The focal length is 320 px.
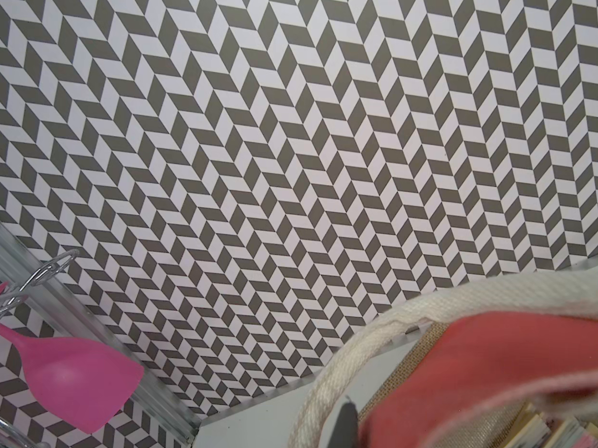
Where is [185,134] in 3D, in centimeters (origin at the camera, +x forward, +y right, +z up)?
(39.6, -12.8, 9.6)

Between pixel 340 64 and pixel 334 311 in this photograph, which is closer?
pixel 340 64

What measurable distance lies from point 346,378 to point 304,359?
45.5 centimetres

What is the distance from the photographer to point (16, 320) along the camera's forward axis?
460mm

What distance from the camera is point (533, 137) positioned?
364mm

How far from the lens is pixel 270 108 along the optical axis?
1.235 ft

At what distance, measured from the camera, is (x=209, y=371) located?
543mm

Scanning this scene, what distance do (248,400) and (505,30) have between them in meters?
0.62

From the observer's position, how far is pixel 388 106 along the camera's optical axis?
0.36m

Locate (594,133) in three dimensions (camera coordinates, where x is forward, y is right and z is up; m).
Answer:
(0.355, 0.364, 0.107)

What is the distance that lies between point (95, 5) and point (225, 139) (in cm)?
16.4

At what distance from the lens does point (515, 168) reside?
38.0 cm

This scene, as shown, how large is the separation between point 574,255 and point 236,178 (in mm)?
483

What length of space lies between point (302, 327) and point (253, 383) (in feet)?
0.46

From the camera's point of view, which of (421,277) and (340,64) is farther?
(421,277)

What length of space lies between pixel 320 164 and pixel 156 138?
192 mm

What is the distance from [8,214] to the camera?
454 mm

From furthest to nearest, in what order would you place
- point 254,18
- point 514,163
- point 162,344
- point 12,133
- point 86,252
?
point 162,344 > point 86,252 > point 12,133 > point 514,163 > point 254,18

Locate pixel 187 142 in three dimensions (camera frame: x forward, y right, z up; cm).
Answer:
(40.0, -12.6, 8.8)

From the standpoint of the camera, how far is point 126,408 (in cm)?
53.0

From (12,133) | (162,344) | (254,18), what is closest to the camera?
(254,18)

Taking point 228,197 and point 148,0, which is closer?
point 148,0

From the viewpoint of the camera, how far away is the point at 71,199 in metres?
0.44
